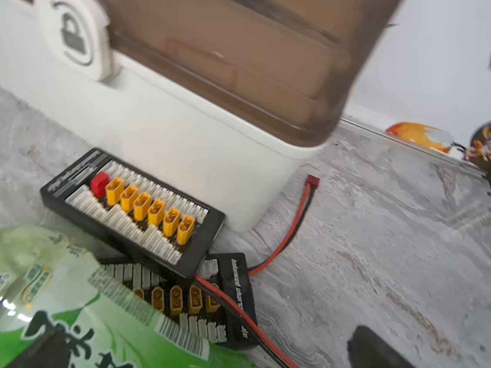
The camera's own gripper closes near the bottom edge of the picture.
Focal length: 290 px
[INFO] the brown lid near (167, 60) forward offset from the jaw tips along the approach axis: 124 mm
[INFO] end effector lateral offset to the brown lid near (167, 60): left 27 mm
